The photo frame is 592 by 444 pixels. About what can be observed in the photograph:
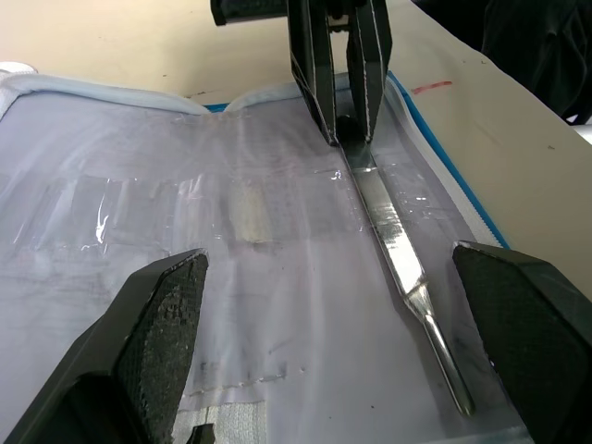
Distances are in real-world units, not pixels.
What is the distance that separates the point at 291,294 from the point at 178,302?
0.03 metres

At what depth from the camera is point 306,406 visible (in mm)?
82

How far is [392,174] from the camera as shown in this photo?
126 millimetres

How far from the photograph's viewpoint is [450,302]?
9.4cm

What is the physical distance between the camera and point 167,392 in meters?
0.07

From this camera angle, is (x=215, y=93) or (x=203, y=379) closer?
(x=203, y=379)

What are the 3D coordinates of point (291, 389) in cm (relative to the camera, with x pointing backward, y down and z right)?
(-8.5, 3.9, -0.1)

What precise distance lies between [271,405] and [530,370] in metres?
0.05

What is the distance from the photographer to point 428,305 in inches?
3.71

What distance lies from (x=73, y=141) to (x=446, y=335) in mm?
156

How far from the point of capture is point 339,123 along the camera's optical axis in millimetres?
147

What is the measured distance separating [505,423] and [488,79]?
0.15 m

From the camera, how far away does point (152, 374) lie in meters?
0.07

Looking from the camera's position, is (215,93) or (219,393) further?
(215,93)

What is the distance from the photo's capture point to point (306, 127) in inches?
5.77

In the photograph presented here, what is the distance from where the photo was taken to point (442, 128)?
142mm

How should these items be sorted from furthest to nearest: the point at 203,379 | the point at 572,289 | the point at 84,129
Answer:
the point at 84,129, the point at 203,379, the point at 572,289

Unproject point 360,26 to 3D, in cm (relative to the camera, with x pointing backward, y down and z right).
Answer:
(-13.5, -7.3, 2.3)

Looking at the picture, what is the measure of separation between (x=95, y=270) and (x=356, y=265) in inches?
3.01

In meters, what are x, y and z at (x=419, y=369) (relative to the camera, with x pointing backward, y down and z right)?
(-0.085, 0.034, 0.029)

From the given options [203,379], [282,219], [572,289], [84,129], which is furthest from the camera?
[84,129]

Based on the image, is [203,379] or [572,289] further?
[203,379]

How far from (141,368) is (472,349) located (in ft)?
0.24
